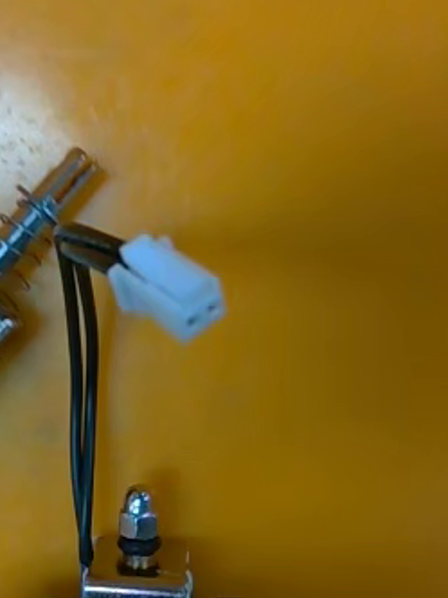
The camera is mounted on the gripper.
What's the distance to the point at [277, 386] from the camera position (centimeters)? No need to be exact. Say it as you would aloud.
=> Eleven centimetres
the depth at the point at [375, 164] (centimeters)? No need to be exact. Say it as you would aloud.
=> Eleven centimetres
In three-dimensional space, how far apart are the point at [355, 112] and the point at [301, 224] (centimeters)? No need to be exact. Say it as you would aloud.
=> Two centimetres
What is the depth value of the point at [207, 570] (centimeters)? No need to be exact. Say it as you would aloud.
=> Eleven centimetres
The point at [375, 164] and the point at [234, 49]: distance (centimeters)? No need to be exact. Say it as you would aloud.
=> Three centimetres
Does the point at [179, 80] lie beyond 7 centimetres of the camera? (yes/no)
=> Yes
Estimate the distance from the camera to the point at [301, 224]. Use centimeters. No need to be exact. Say it as you would aloud.
=> Eleven centimetres
What's the camera's distance to the point at [355, 112] (centimeters)? No need to be exact. Say it as you would aloud.
=> Ten centimetres
